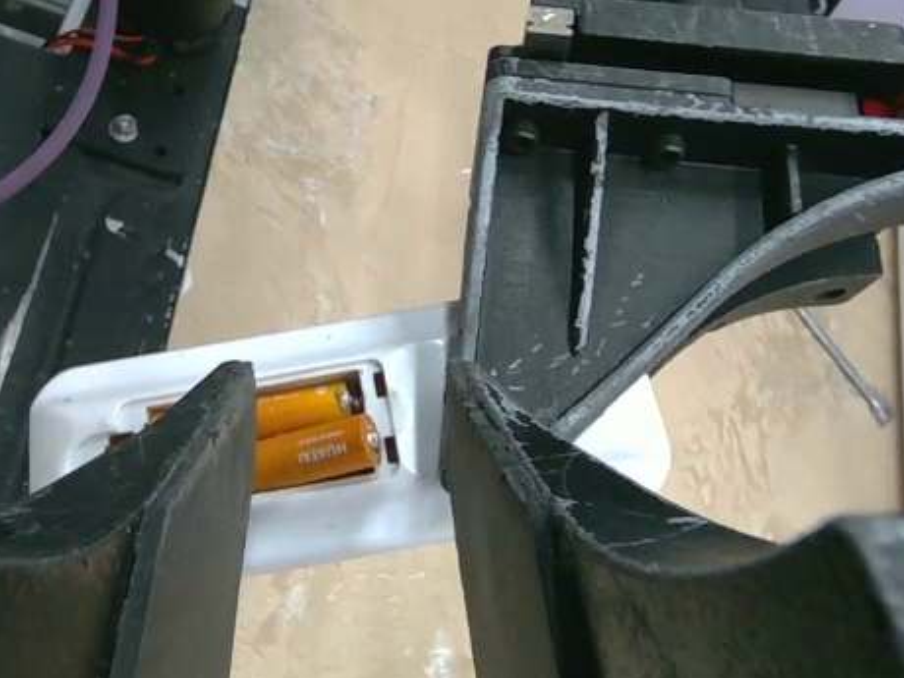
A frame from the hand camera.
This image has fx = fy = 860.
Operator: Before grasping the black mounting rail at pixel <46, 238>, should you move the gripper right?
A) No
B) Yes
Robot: A)
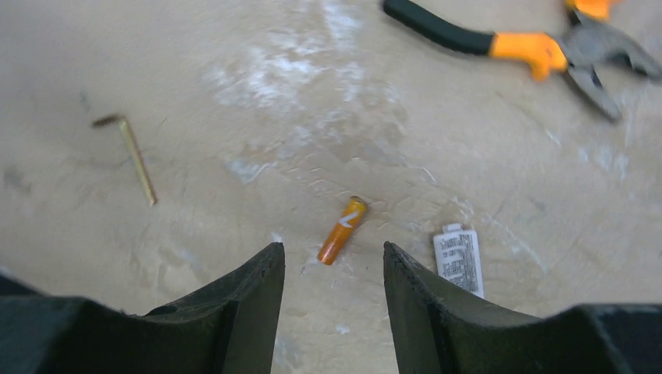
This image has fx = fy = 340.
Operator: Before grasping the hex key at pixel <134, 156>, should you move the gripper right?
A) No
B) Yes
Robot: A)
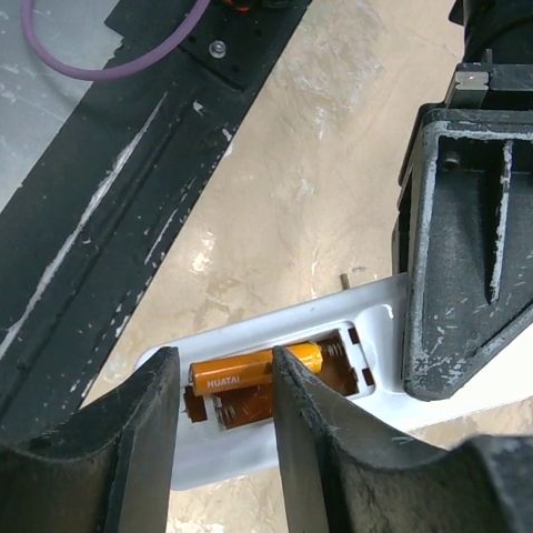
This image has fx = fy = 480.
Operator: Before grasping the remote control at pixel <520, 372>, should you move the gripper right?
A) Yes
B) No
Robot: A)
